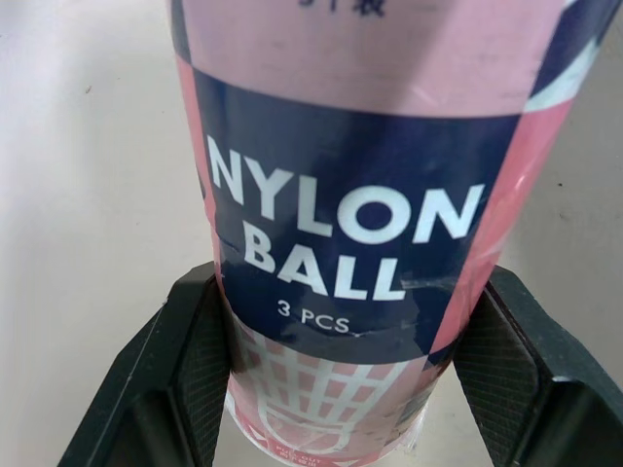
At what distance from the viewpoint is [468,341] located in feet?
0.248

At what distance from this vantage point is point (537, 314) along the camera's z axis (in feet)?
0.212

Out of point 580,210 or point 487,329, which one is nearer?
point 487,329

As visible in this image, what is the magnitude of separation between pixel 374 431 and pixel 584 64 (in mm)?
73

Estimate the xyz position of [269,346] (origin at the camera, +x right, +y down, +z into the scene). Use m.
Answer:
(-0.007, 0.020, 0.067)

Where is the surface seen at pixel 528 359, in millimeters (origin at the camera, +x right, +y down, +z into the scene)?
(34, 20, 59)

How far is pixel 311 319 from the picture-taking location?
0.060 meters

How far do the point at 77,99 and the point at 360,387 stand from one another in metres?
0.187

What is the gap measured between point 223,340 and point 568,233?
12.9cm

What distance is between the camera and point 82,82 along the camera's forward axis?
182mm

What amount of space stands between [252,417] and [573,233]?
12.8 centimetres

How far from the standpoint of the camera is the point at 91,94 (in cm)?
18.0

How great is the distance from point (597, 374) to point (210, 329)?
0.208 ft

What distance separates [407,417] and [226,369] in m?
0.040

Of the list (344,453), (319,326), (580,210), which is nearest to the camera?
(319,326)

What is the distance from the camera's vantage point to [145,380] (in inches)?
2.30

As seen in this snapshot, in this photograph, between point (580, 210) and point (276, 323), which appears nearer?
point (276, 323)

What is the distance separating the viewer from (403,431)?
0.288ft

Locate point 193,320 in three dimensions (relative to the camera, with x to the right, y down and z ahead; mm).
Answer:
(-20, 15, 65)

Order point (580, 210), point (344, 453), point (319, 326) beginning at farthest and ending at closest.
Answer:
point (580, 210)
point (344, 453)
point (319, 326)

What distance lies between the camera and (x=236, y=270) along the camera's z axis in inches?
2.50

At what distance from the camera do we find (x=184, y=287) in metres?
0.073

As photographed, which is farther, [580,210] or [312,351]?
[580,210]
